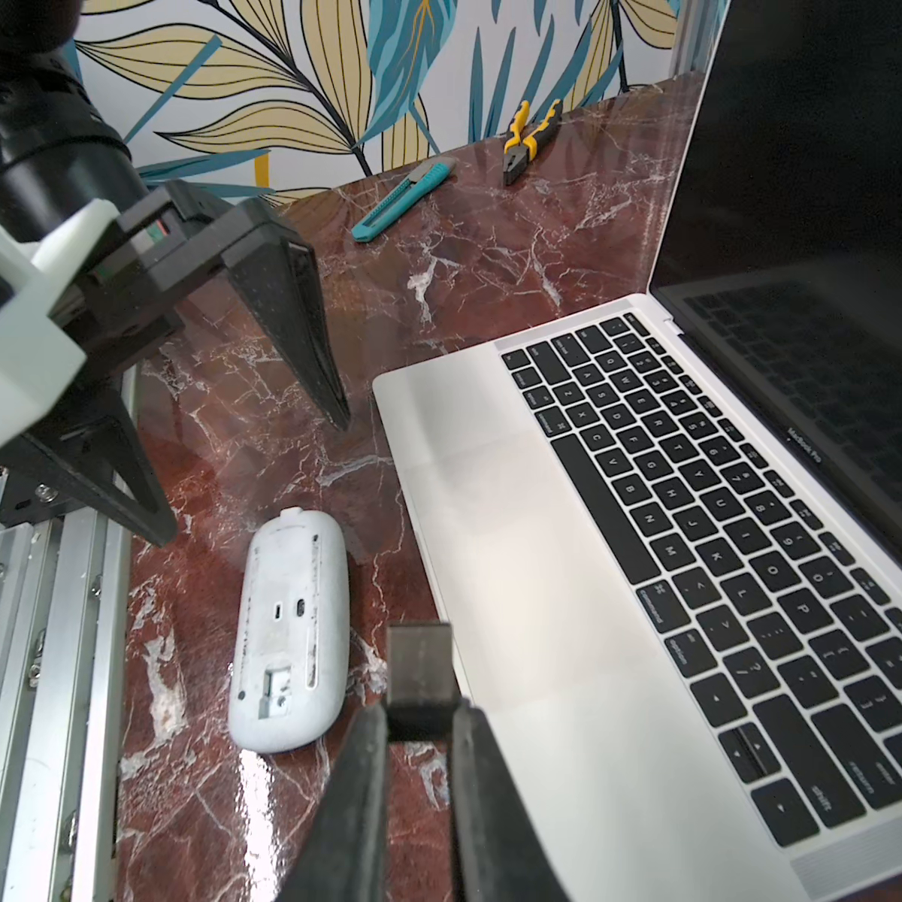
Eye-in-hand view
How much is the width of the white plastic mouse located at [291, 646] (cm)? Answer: 5.4 cm
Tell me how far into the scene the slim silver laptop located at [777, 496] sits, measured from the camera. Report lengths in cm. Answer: 26.2 cm
